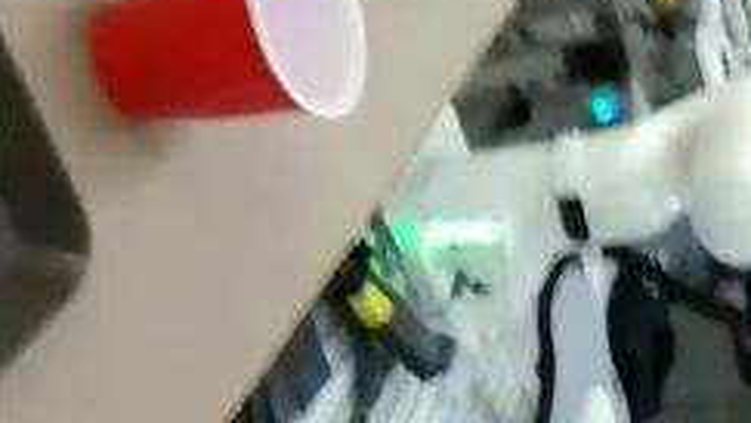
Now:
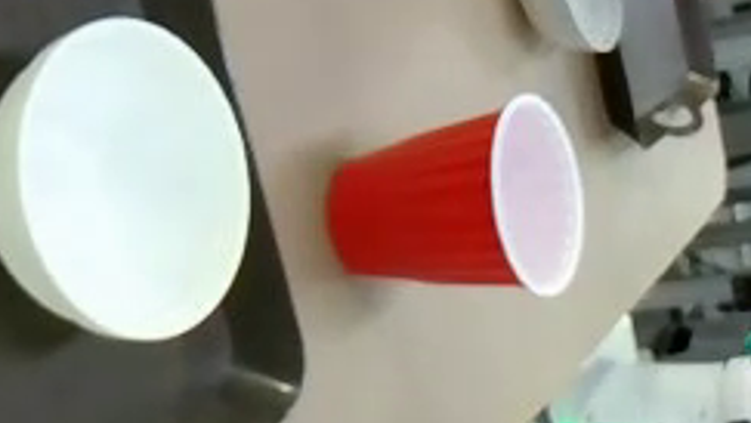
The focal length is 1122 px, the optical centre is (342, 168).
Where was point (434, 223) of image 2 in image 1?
[206, 57]
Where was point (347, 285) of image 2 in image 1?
[130, 134]
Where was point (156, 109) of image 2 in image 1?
out of view
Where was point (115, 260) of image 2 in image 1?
out of view
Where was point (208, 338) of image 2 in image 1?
out of view
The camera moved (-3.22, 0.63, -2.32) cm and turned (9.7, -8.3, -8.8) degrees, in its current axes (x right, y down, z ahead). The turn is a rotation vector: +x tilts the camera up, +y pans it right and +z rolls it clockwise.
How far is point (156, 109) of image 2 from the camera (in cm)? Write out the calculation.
Same point in image 1: out of view, so can't triangulate
Depth by eye ≈ 39.6 cm
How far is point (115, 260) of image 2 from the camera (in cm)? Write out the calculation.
Same point in image 1: out of view, so can't triangulate
Depth by eye ≈ 37.0 cm
